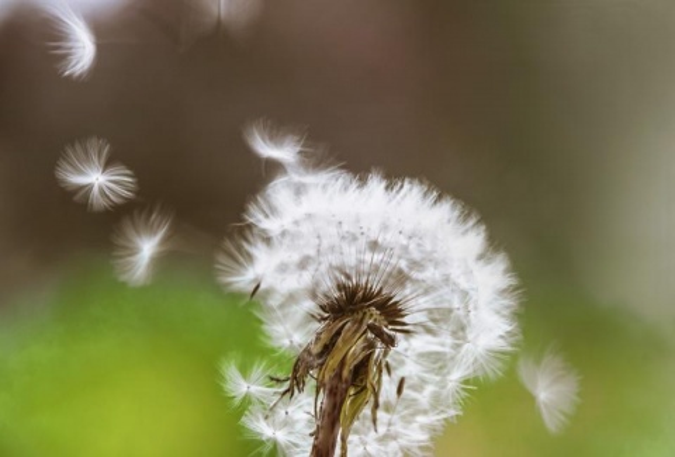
Looking at the picture, what's the actual width of the dandelion seed parachute @ <94, 175>? Reply in plain English.
Just about 1.0 cm.

